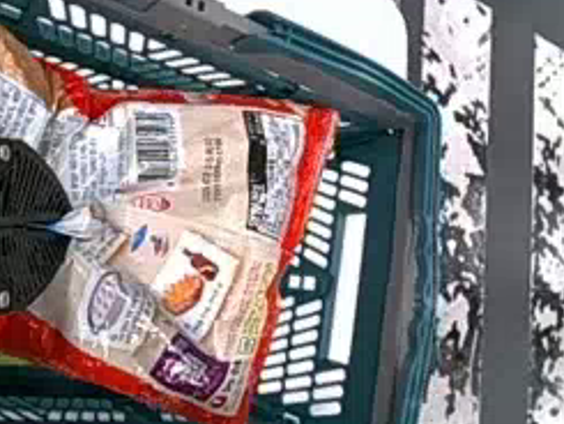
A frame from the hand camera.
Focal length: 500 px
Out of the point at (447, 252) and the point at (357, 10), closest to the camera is the point at (357, 10).
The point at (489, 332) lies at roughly 1.95 metres from the camera.
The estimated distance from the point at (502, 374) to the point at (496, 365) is 0.06 metres.
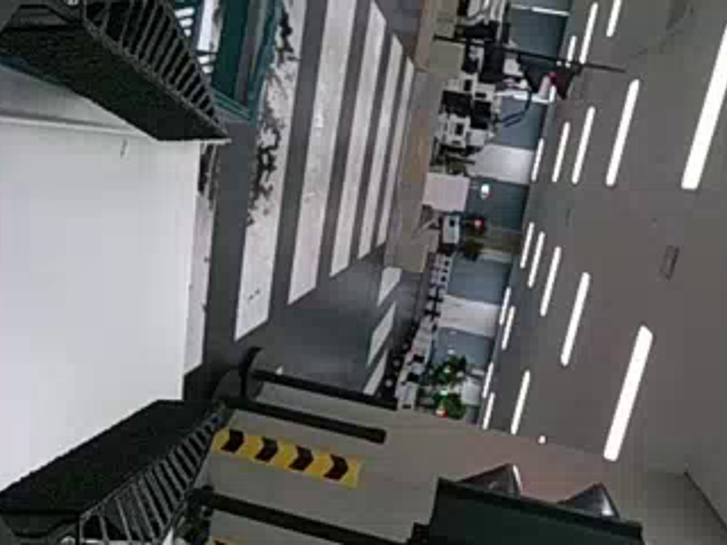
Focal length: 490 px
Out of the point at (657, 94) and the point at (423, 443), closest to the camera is the point at (423, 443).
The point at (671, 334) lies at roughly 3.44 metres from the camera.
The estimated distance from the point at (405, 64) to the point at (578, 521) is 4.93 metres.
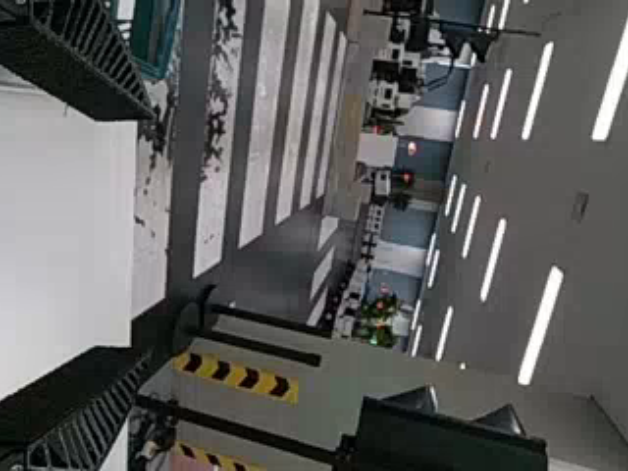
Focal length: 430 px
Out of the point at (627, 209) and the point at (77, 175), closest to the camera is the point at (77, 175).
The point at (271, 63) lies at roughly 3.25 metres from the camera.
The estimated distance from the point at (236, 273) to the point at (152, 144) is 1.67 metres.
